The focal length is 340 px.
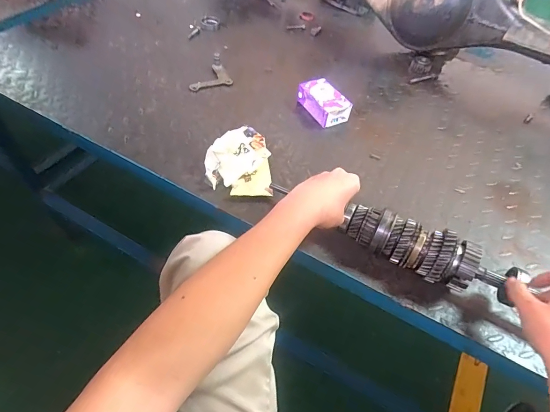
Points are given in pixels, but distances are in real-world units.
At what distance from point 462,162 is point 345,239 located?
33.1 cm

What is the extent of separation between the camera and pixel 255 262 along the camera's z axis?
0.355 m

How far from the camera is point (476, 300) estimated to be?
484mm

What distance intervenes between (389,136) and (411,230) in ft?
0.958

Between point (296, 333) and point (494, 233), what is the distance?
458 mm

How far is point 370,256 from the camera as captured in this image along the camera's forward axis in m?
0.508

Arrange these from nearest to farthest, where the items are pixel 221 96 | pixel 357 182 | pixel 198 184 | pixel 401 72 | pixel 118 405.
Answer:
pixel 118 405
pixel 357 182
pixel 198 184
pixel 221 96
pixel 401 72

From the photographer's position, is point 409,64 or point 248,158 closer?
point 248,158

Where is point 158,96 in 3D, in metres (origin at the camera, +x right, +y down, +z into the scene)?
(-0.245, -0.231, 0.716)

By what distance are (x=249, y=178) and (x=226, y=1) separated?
730 mm

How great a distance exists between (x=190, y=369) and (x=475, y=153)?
66.7cm

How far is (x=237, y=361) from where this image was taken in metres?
0.373

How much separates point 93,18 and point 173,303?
924 mm

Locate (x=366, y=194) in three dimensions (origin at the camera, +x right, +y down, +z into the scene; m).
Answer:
(0.160, -0.020, 0.595)

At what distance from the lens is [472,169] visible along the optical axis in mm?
663

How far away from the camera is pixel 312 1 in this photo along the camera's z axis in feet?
3.528

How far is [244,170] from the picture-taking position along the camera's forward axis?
0.585 m

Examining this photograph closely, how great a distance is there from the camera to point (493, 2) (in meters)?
0.726

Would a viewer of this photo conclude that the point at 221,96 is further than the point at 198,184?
Yes

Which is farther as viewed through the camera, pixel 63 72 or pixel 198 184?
pixel 63 72

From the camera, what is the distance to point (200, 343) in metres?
0.305

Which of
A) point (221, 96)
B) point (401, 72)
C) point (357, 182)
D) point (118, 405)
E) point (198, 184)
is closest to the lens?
point (118, 405)

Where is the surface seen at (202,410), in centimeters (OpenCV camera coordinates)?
(-7.4, 20.9, 34.7)
